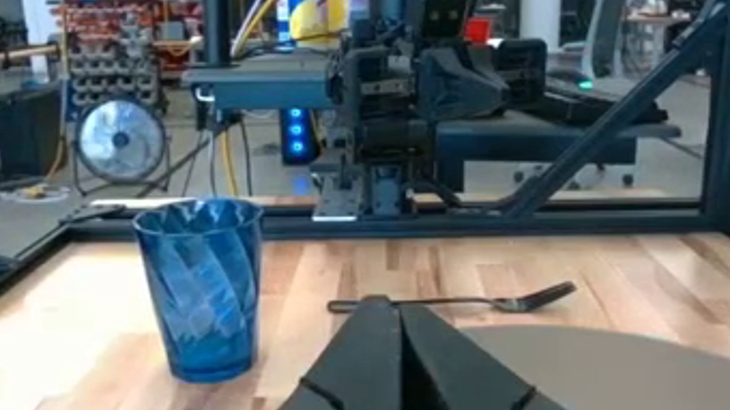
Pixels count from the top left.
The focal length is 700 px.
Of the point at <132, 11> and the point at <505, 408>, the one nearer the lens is the point at <505, 408>.
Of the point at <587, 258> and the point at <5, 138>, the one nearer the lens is the point at <587, 258>.
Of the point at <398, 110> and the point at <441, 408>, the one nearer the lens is the point at <441, 408>.
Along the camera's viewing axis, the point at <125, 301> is 48.4 centimeters out.
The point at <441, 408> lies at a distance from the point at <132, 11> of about 280.2 centimeters.
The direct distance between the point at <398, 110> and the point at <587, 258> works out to 19.4 centimeters.
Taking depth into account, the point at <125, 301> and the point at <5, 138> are 313.5 centimeters apart.
